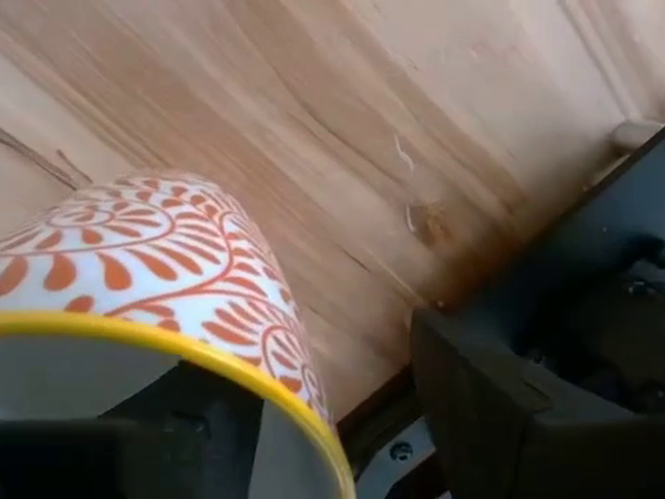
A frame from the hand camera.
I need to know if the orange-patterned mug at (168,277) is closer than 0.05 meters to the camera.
No.
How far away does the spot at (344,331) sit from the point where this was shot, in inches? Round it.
Roughly 7 inches.
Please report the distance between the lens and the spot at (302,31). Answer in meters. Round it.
Roughly 0.14 meters.
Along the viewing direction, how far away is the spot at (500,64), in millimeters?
Roughly 155 millimeters.
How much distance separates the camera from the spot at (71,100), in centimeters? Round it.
Roughly 13 centimeters.
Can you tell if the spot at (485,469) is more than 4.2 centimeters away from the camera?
Yes.
